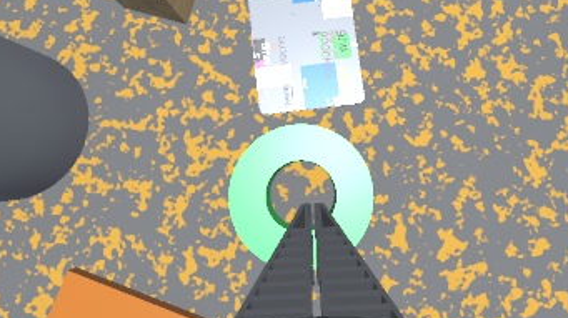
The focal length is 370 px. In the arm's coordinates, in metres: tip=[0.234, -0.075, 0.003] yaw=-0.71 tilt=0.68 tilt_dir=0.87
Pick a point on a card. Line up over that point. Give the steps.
Card: pixel (302, 30)
Where the gripper would land if it went straight down: (313, 203)
Error right in the image ≈ -0.002 m
Error up in the image ≈ 0.089 m
Image right, in the arm's axes = (cos(yaw), sin(yaw)) = (cos(-0.71), sin(-0.71)) = (0.758, -0.652)
Image up, in the arm's axes = (-sin(yaw), cos(yaw)) = (0.652, 0.758)
Move = error right × image right + error up × image up = -0.002 × (0.758, -0.652) + 0.089 × (0.652, 0.758) = (0.057, 0.069) m
Target = tip + move = (0.234, -0.075) + (0.057, 0.069) = (0.291, -0.006) m
Length of the move = √(0.057² + 0.069²) = 0.089 m
Already lined up (within 0.02 m)? 0.089 ≥ 0.02, so no
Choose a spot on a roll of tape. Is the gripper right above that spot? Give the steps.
Roll of tape: pixel (282, 152)
Where the gripper would land if it went straight down: (313, 203)
Error right in the image ≈ -0.013 m
Error up in the image ≈ 0.026 m
Image right, in the arm's axes = (cos(yaw), sin(yaw)) = (cos(-0.71), sin(-0.71)) = (0.758, -0.652)
Image up, in the arm's axes = (-sin(yaw), cos(yaw)) = (0.652, 0.758)
Move = error right × image right + error up × image up = -0.013 × (0.758, -0.652) + 0.026 × (0.652, 0.758) = (0.007, 0.028) m
Target = tip + move = (0.234, -0.075) + (0.007, 0.028) = (0.241, -0.047) m
Length of the move = √(0.007² + 0.028²) = 0.029 m
Lined up (within 0.02 m)? 0.029 ≥ 0.02, so no
